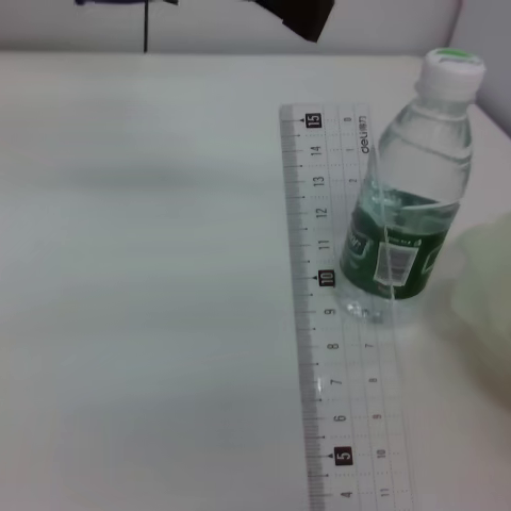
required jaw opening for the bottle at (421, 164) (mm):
55
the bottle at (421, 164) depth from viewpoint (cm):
37
